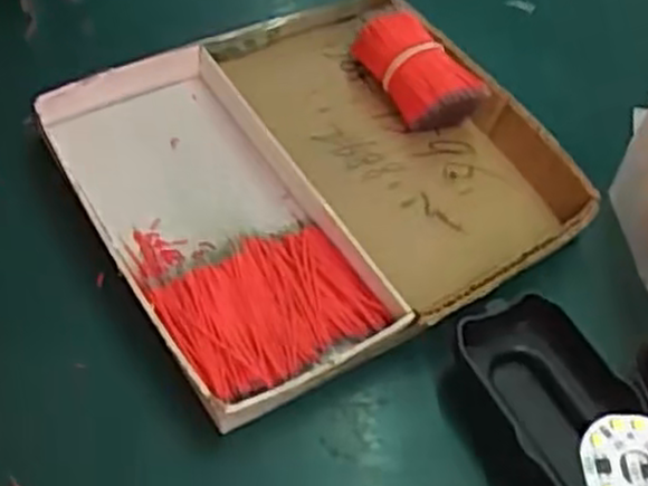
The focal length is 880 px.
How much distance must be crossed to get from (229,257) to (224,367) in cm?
5.7

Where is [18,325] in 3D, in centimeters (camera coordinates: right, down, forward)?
(-13.1, 3.6, 37.5)

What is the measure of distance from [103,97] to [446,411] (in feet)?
0.735

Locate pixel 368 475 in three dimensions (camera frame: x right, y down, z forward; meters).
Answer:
(0.017, 0.091, 0.353)

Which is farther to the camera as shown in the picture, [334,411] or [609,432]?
[334,411]

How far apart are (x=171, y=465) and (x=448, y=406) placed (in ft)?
0.393

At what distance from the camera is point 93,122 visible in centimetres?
43.1

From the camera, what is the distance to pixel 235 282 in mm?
385

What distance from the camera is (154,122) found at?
0.442m

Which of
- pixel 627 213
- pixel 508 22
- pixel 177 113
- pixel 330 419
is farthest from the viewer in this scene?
pixel 508 22

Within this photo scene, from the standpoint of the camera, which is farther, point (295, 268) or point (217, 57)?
point (217, 57)

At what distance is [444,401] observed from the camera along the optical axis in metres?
0.383

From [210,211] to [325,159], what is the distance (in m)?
0.068

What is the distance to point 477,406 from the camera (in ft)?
1.258

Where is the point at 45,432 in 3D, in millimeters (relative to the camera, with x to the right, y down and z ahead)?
(-109, 74, 344)

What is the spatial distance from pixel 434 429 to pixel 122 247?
15.7 centimetres

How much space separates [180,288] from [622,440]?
0.194 meters

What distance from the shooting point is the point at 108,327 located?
38.7 centimetres

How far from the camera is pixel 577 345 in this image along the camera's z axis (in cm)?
39.2

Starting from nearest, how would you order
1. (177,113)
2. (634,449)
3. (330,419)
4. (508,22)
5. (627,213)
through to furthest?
(634,449), (330,419), (627,213), (177,113), (508,22)

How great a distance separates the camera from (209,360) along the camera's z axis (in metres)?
0.354

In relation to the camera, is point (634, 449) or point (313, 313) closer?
point (634, 449)

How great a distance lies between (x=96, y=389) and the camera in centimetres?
36.2
